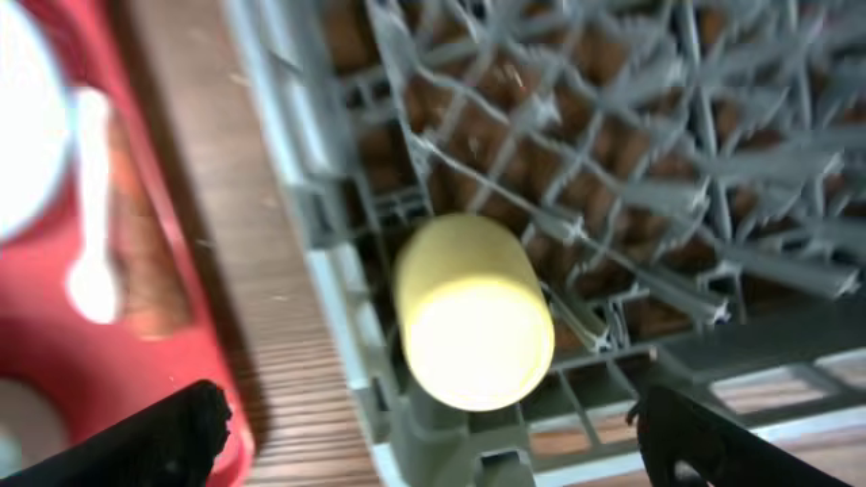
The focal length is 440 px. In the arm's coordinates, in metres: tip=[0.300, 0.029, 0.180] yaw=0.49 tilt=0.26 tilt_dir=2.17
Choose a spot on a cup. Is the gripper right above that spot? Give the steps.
Cup: at (474, 314)
Spot straight below the gripper: (434, 306)
Error right in the image ≈ 0.015 m
Error up in the image ≈ -0.002 m
Image right, in the arm's axes = (cos(yaw), sin(yaw)) = (cos(0.49), sin(0.49)) = (0.882, 0.471)
Image up, in the arm's axes = (-sin(yaw), cos(yaw)) = (-0.471, 0.882)
Move = error right · image right + error up · image up = 0.015 · (0.882, 0.471) + (-0.002) · (-0.471, 0.882) = (0.014, 0.005) m
Target = tip + move = (0.300, 0.029) + (0.014, 0.005) = (0.314, 0.034) m
Length of the move = √(0.014² + 0.005²) = 0.015 m
Lined up (within 0.02 m)? 0.015 < 0.02, so yes
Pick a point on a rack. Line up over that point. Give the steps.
Rack: at (758, 163)
Spot straight below the gripper: (434, 306)
Error right in the image ≈ 0.186 m
Error up in the image ≈ 0.055 m
Image right, in the arm's axes = (cos(yaw), sin(yaw)) = (cos(0.49), sin(0.49)) = (0.882, 0.471)
Image up, in the arm's axes = (-sin(yaw), cos(yaw)) = (-0.471, 0.882)
Move = error right · image right + error up · image up = 0.186 · (0.882, 0.471) + 0.055 · (-0.471, 0.882) = (0.138, 0.136) m
Target = tip + move = (0.300, 0.029) + (0.138, 0.136) = (0.438, 0.165) m
Length of the move = √(0.138² + 0.136²) = 0.194 m
Lined up to begin with (within 0.02 m)? 0.194 ≥ 0.02, so no
